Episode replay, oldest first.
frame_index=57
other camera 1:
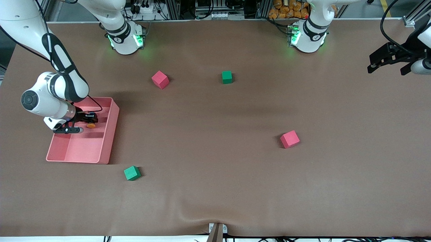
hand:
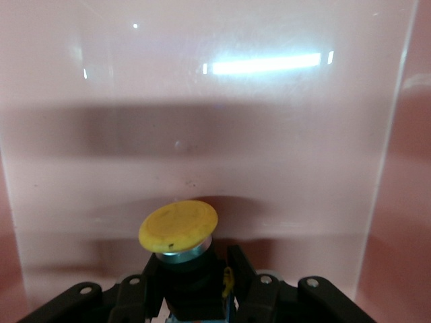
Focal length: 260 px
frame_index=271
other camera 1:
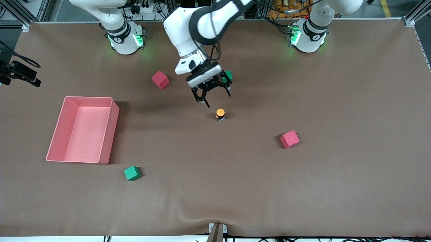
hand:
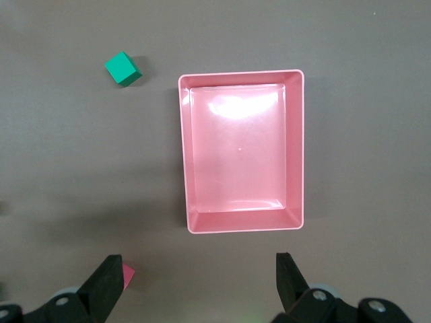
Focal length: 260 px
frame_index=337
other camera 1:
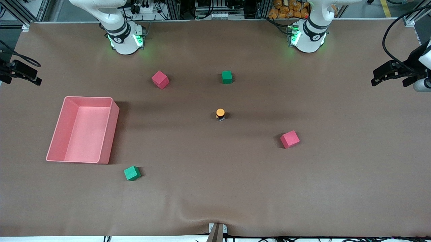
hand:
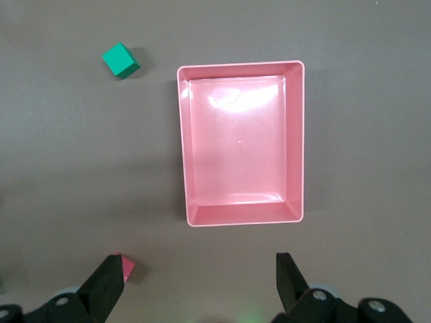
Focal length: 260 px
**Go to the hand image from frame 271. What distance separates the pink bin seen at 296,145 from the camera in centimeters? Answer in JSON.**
{"result_cm": 55.4}

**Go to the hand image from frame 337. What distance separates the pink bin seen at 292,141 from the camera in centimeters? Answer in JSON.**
{"result_cm": 57.3}

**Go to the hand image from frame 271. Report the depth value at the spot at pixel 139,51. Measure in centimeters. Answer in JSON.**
{"result_cm": 58.7}

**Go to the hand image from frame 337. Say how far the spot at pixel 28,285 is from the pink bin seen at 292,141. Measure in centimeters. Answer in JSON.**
{"result_cm": 76.5}

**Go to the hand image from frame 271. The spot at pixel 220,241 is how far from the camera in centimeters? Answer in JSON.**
{"result_cm": 65.2}

